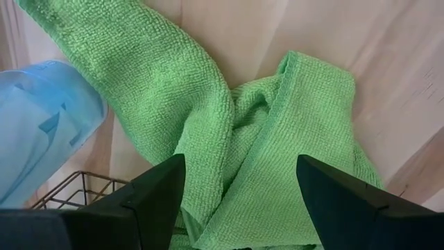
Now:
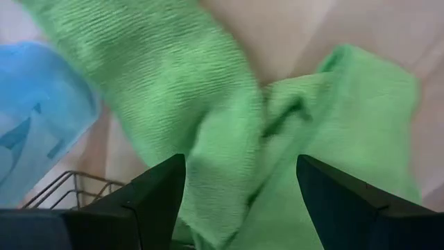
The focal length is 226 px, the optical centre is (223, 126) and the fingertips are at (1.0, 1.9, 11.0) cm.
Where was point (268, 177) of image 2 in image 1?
[243, 159]
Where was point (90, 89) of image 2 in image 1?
[99, 95]
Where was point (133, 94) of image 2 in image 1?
[131, 98]
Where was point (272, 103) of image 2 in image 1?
[240, 100]
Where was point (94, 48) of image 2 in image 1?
[100, 62]
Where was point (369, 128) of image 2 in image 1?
[320, 115]
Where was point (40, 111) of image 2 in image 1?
[65, 108]
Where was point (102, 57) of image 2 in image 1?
[105, 69]
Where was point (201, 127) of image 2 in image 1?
[185, 121]
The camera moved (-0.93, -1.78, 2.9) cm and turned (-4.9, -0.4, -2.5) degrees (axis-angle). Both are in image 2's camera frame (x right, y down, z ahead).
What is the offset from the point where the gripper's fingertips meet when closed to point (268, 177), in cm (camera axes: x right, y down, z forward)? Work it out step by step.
Same point in image 1: (243, 159)
Lens distortion: small
Without the rotation = (243, 159) rotated by (4.9, 0.4, 2.5) degrees = (243, 140)
Parallax in y = 140 - 177 = -37 px
Pixels from centre = 140 - 126 = 14 px
Depth = (focal length * move down - pixels from centre * move ahead) / parallax = (226 * (-1.78) - 14 * 2.9) / (-37) = (-402.28 - 40.6) / (-37) = -442.88 / (-37) = 12.0 cm
Right of the camera = (x - centre x) * depth / focal length = (268 - 223) * 12.0 / 226 = 2.4 cm
Down from the camera = (y - centre y) * depth / focal length = (177 - 126) * 12.0 / 226 = 2.7 cm
Offset = (right, down, depth) - fingertips = (2.4, 2.7, 12.0) - (1.0, 1.9, 11.0) = (1.4, 0.8, 1.0) cm
Between the fingers? maybe
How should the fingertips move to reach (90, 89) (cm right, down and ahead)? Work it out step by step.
Same point in image 1: (99, 95)
Lens distortion: small
Without the rotation = (99, 95) rotated by (4.9, 0.4, 2.5) degrees = (101, 70)
Parallax in y = 70 - 89 = -19 px
Pixels from centre = 70 - 126 = -56 px
Depth = (focal length * move down - pixels from centre * move ahead) / parallax = (226 * (-1.78) - (-56) * 2.9) / (-19) = (-402.28 - (-162.4)) / (-19) = -239.88 / (-19) = 12.6 cm
Right of the camera = (x - centre x) * depth / focal length = (90 - 223) * 12.6 / 226 = -7.4 cm
Down from the camera = (y - centre y) * depth / focal length = (89 - 126) * 12.6 / 226 = -2.1 cm
Offset = (right, down, depth) - fingertips = (-7.4, -2.1, 12.6) - (1.0, 1.9, 11.0) = (-8.4, -4.0, 1.6) cm
Between the fingers? no
